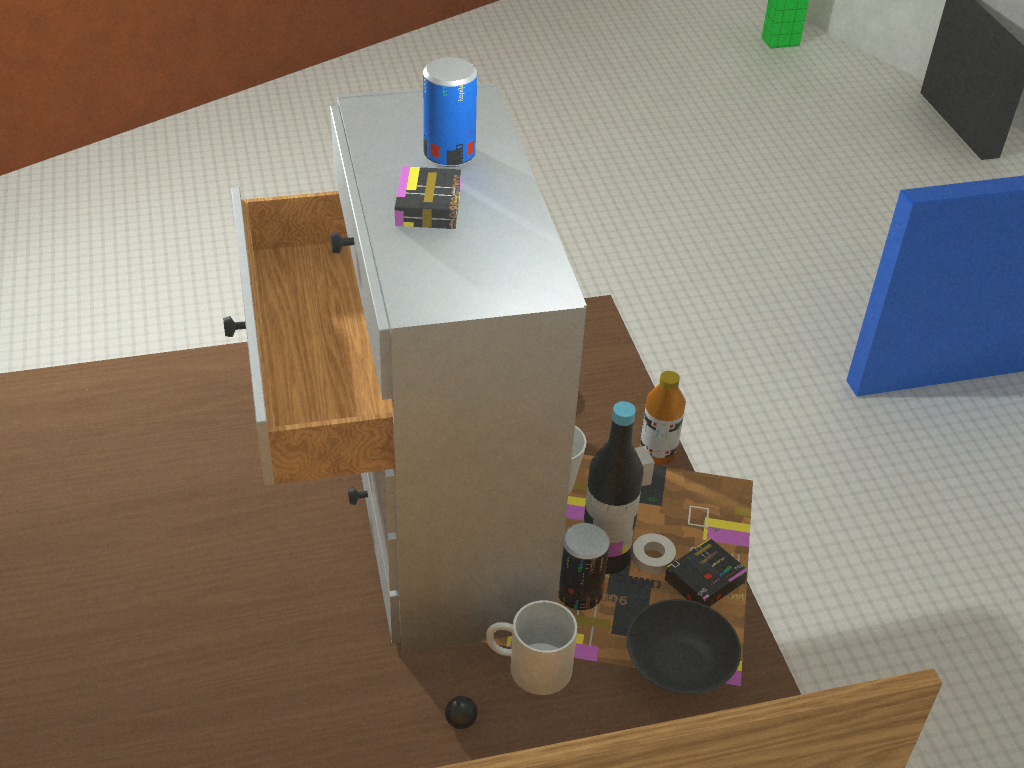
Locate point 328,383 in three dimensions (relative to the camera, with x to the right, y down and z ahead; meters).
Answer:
(-0.236, -0.001, 1.696)

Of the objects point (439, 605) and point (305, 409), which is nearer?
point (305, 409)

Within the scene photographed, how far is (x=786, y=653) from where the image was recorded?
2607mm

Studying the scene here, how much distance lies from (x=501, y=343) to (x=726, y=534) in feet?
2.258

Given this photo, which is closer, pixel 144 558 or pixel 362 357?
pixel 362 357

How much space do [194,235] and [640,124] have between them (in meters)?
1.405

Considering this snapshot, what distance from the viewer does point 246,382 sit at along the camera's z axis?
2.218 m

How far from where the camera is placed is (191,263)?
3454 mm

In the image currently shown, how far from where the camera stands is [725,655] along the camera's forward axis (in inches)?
71.61

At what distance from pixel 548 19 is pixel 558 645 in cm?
314.4

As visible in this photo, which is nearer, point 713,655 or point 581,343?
point 581,343

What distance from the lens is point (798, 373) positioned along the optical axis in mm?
3224

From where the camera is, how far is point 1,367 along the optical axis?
123.33 inches

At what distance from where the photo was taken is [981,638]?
2.652 metres

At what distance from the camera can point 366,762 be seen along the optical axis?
1698 mm

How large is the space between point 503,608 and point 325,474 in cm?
37.2

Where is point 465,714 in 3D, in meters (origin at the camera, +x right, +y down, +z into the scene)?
(-0.061, 0.430, 1.713)

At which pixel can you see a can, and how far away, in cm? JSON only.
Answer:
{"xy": [583, 566], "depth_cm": 182.0}
